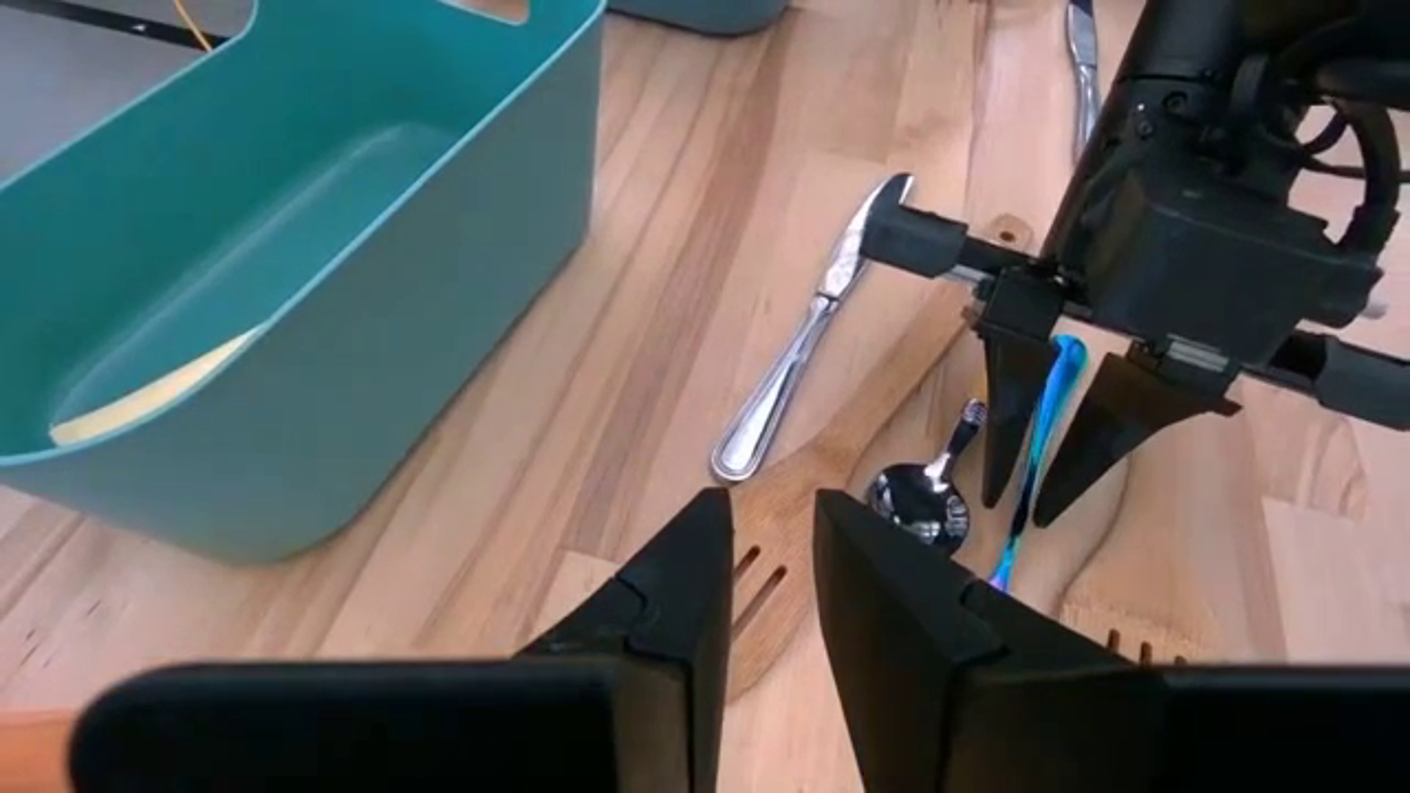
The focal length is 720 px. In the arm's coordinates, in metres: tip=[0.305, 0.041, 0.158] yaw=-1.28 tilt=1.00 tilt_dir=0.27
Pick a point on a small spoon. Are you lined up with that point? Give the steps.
Small spoon: pixel (913, 494)
Spot straight below the gripper: (725, 749)
Error right in the image: about 0.073 m
Error up in the image: about 0.089 m
Image right, in the arm's axes = (cos(yaw), sin(yaw)) = (cos(-1.28), sin(-1.28)) = (0.287, -0.958)
Image up, in the arm's axes = (-sin(yaw), cos(yaw)) = (0.958, 0.287)
Move = error right * image right + error up * image up = 0.073 * (0.287, -0.958) + 0.089 * (0.958, 0.287) = (0.106, -0.044) m
Target = tip + move = (0.305, 0.041) + (0.106, -0.044) = (0.411, -0.003) m
Length of the move = sqrt(0.106^2 + (-0.044)^2) = 0.115 m
Lined up (within 0.02 m)? 0.115 >= 0.02, so no
